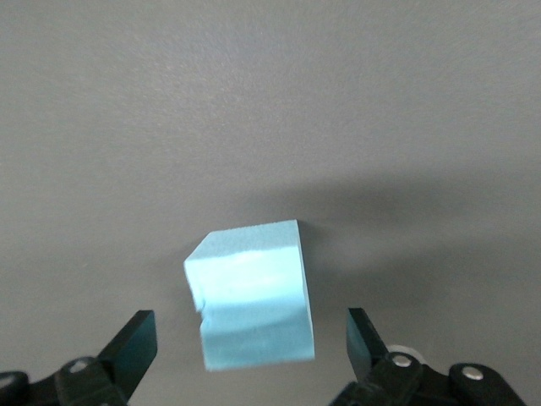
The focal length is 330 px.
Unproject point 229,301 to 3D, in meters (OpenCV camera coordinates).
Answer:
(-0.022, 0.048, 0.164)

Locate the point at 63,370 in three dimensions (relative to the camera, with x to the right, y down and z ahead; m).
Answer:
(-0.067, 0.052, 0.104)

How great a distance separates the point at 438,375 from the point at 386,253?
0.370 ft

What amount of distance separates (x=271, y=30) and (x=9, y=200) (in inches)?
8.02

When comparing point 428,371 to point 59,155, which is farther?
point 59,155

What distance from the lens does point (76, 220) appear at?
21.8 cm

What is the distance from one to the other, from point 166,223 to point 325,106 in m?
0.126

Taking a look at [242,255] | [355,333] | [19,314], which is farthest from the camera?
[19,314]

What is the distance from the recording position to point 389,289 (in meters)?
0.218

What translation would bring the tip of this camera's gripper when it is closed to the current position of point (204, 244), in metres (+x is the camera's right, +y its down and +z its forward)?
(-0.030, -0.040, 0.027)

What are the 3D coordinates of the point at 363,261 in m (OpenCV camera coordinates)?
(0.060, 0.036, 0.215)

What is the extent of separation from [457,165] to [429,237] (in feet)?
0.157

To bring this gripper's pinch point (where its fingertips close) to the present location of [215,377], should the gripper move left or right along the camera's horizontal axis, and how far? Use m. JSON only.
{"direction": "left", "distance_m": 0.032}

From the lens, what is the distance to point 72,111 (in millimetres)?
205

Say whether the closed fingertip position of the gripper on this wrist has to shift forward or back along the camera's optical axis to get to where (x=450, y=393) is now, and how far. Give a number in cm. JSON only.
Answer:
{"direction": "back", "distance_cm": 6.7}

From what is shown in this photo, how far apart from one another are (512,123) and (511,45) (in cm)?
4.4

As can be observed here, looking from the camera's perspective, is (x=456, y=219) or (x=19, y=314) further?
(x=19, y=314)

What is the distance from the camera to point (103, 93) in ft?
0.663

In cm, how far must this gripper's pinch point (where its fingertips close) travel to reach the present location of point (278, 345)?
1.6

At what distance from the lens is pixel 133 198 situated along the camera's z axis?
214mm

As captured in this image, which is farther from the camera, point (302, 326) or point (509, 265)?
point (509, 265)

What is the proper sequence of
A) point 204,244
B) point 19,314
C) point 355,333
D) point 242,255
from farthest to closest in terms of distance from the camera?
point 19,314
point 204,244
point 242,255
point 355,333

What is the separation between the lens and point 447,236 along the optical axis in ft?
0.688

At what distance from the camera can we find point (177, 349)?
23.3cm

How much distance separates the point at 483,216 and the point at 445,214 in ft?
0.079

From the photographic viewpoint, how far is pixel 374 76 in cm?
19.4

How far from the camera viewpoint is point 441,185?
0.669 feet
